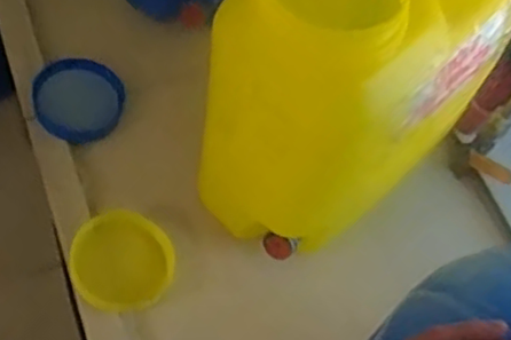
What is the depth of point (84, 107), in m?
0.957
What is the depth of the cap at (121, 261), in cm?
86.9
